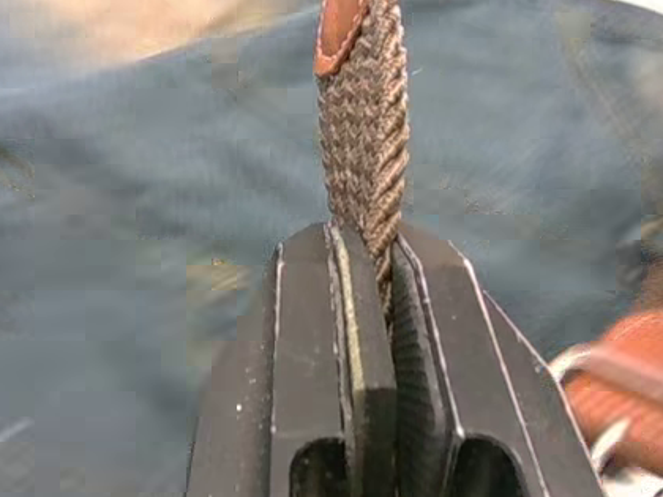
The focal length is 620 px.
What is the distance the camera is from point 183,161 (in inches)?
9.51

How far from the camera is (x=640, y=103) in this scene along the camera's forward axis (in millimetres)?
259

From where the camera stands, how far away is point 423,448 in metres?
0.063

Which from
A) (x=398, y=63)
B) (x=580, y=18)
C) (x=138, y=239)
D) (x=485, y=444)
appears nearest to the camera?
(x=485, y=444)

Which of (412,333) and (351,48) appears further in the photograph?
(351,48)

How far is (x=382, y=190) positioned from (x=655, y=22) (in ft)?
0.897

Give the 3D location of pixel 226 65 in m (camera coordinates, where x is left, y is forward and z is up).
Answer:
(0.047, 0.272, 0.081)

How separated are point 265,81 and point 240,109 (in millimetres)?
21

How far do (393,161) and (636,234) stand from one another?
0.545ft

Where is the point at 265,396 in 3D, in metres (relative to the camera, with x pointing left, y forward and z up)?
(0.006, 0.062, -0.014)

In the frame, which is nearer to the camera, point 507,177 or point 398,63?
point 398,63

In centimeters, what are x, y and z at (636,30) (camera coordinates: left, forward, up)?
(-14.6, 28.8, 10.4)

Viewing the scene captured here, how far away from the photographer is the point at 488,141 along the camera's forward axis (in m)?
0.253

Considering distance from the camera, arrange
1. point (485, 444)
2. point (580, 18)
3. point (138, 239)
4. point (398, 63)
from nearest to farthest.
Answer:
point (485, 444) → point (398, 63) → point (138, 239) → point (580, 18)

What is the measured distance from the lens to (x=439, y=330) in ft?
0.218

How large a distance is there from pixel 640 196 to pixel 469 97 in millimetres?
84

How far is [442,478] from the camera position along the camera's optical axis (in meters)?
0.061

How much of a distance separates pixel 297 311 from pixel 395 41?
40 mm

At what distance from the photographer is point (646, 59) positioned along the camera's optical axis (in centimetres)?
27.5

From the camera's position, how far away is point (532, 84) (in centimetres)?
27.3

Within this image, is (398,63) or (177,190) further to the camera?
(177,190)

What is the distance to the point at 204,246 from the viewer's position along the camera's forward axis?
8.92 inches

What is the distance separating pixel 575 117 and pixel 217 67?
15.6 cm
